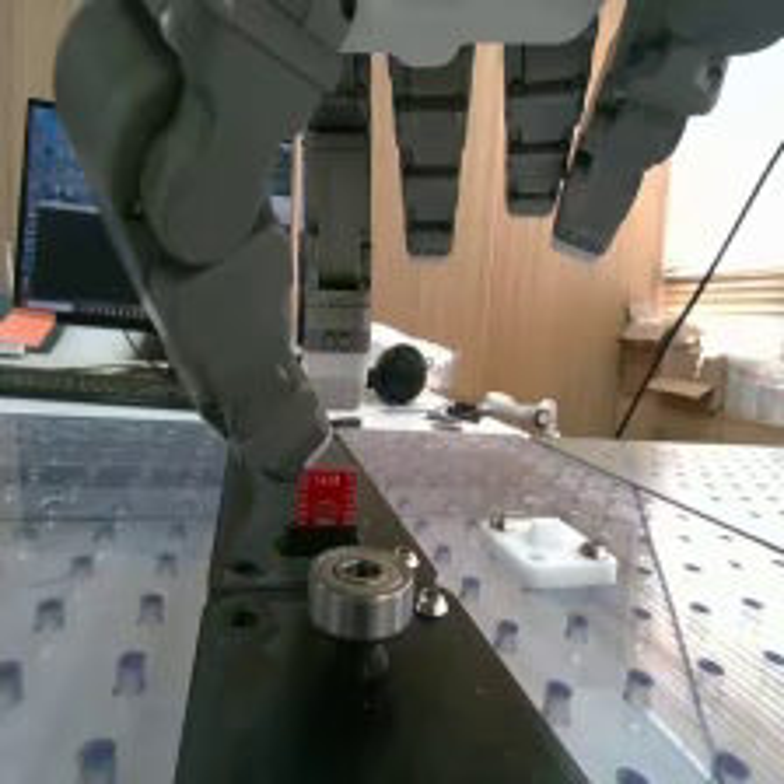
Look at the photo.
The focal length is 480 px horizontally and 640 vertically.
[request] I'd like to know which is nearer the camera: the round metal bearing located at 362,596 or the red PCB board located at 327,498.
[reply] The round metal bearing is the nearer one.
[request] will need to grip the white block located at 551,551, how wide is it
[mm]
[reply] Something like 26 millimeters.
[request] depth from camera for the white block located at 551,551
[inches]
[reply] It's 7.0 inches away.
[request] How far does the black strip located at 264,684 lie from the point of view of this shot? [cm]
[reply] 9.7 centimeters.
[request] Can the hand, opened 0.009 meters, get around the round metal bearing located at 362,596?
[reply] nope
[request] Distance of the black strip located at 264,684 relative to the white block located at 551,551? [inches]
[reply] Straight line: 4.5 inches.
